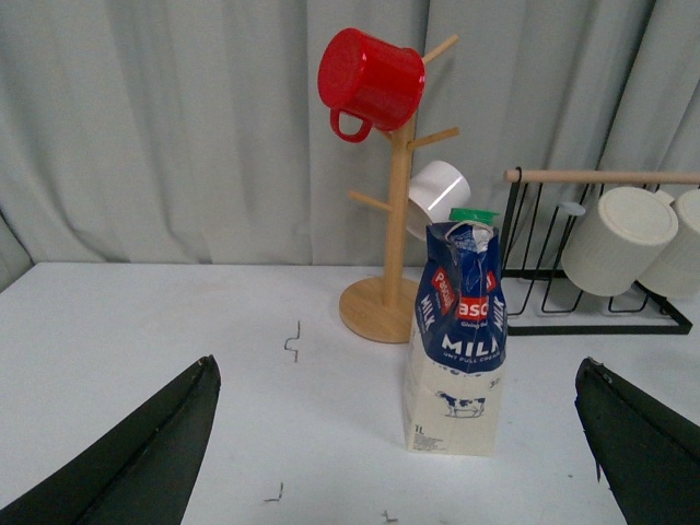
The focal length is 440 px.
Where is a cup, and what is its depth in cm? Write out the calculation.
Location: (370, 79)
Edges: (318, 72), (416, 108)
Span in the image = √((416 - 318)² + (108 - 72)²) = 104 px
Physical span ≈ 9.1 cm
Distance from the camera = focal length · physical span / span in the image = 440 · 9.1 / 104 = 38.5 cm
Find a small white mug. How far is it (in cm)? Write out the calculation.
Location: (618, 240)
Edges: (591, 212), (650, 264)
Span in the image = √((650 - 591)² + (264 - 212)²) = 79 px
Physical span ≈ 7.7 cm
Distance from the camera = focal length · physical span / span in the image = 440 · 7.7 / 79 = 42.9 cm
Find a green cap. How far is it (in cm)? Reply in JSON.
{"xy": [461, 213], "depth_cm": 30.9}
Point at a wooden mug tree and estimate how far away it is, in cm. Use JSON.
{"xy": [377, 303], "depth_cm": 53.5}
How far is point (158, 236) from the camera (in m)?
0.594
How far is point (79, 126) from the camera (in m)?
0.497
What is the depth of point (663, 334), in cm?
51.8
